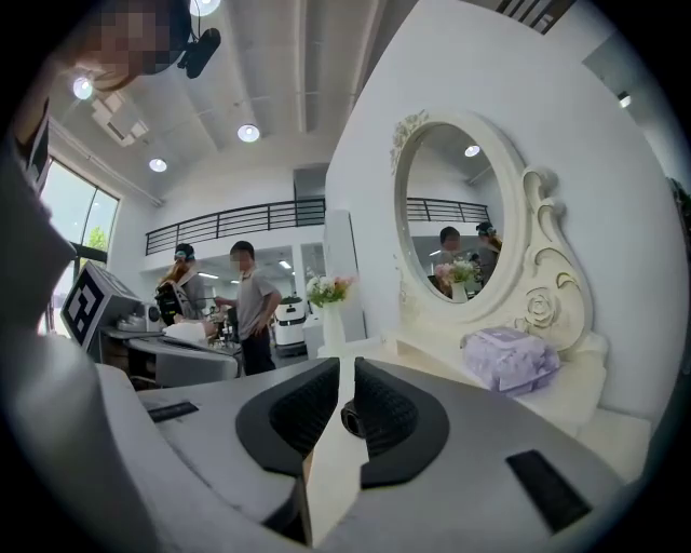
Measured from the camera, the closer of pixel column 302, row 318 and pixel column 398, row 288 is pixel column 398, row 288.
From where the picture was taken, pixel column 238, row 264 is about 125.7 cm away.
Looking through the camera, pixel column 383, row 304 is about 100.1 cm away.
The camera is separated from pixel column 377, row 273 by 107.3 cm.
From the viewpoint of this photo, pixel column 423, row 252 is 57.8 cm away.
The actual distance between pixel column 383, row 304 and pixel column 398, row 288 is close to 25.9 cm.
